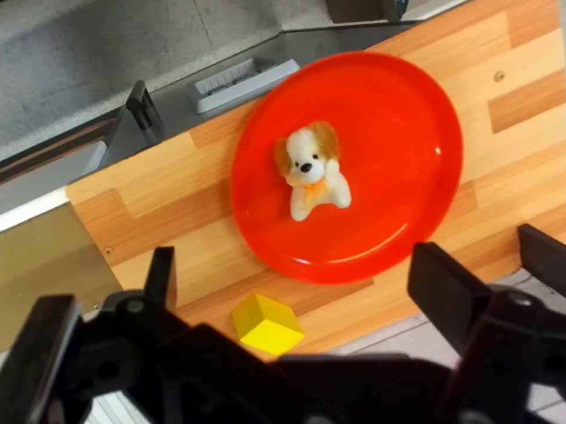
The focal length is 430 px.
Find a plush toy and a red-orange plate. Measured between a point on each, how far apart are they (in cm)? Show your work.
Plush toy: at (308, 149), depth ≈ 28.1 cm
Red-orange plate: at (366, 92), depth ≈ 30.4 cm
Difference in the image plane ≈ 6.3 cm
Depth difference = 30.4 − 28.1 = 2.3 cm
Distance = √(difference in the image plane² + depth difference²) = √(6.3² + 2.3²) = 6.7 cm
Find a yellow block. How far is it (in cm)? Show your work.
Location: (269, 331)
Edge pixels: (232, 311), (301, 338)
Span in the image = √((301 − 232)² + (338 − 311)²) = 74 px
Physical span ≈ 6.3 cm
Depth = focal length × physical span ÷ span in the image = 430 × 6.3 ÷ 74 = 36.6 cm
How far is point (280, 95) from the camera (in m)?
0.308
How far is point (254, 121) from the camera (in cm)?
31.3
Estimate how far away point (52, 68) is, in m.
0.806
